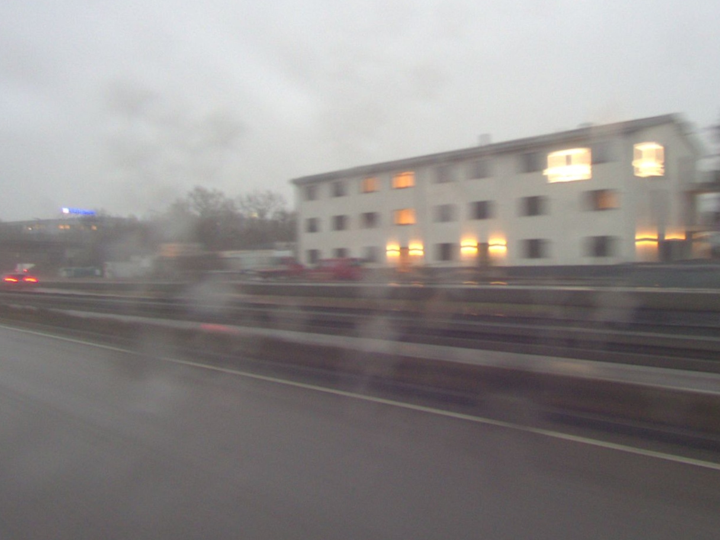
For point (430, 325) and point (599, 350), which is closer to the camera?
point (599, 350)

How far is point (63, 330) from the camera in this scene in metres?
15.8

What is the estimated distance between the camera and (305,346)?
1056cm

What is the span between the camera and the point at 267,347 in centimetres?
1103

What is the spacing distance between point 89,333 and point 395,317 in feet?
30.7

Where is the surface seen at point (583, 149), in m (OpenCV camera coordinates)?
(14.44, -7.53, 36.84)

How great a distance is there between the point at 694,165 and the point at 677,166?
197 inches

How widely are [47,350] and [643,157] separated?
33.9 meters

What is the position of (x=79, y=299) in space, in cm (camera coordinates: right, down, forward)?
(-816, 83, 1816)

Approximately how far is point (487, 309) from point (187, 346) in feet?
21.5

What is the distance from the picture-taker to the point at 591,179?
36.5 m

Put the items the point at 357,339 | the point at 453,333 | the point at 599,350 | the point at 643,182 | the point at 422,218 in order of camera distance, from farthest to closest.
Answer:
1. the point at 422,218
2. the point at 643,182
3. the point at 357,339
4. the point at 453,333
5. the point at 599,350

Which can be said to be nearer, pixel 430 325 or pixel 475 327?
pixel 475 327

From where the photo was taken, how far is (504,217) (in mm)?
41142

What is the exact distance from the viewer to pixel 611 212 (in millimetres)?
35730

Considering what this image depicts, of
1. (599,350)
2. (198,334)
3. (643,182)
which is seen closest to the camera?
(599,350)

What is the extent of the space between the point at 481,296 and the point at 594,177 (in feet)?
107

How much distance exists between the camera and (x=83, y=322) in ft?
60.1

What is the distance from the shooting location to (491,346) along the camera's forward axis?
6.77 meters

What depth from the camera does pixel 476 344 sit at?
22.6 feet

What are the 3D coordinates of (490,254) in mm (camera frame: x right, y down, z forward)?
(9434, -1108, 41822)

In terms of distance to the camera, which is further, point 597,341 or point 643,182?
point 643,182

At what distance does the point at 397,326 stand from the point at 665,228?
120ft
